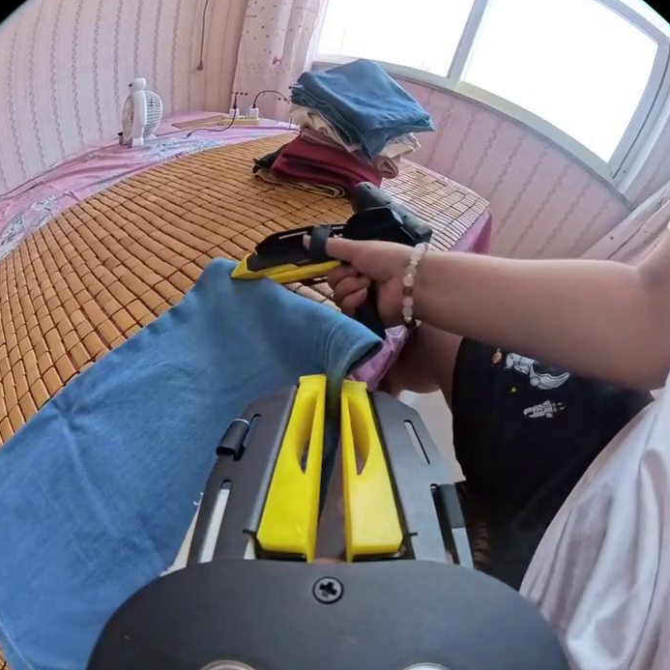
In this photo, of the point at (193, 199) and the point at (556, 198), the more distant one is the point at (556, 198).
The distance between the lens and the point at (389, 468) is 75 mm.
From the camera's viewpoint, the farther of the point at (501, 160) and the point at (280, 158) is the point at (501, 160).
The point at (414, 471) lies at roughly 72 mm from the camera.
The point at (383, 421) appears at a camera distance of 92 mm.
The distance separating the point at (383, 421) and the point at (389, 468) is roughly 20 mm.
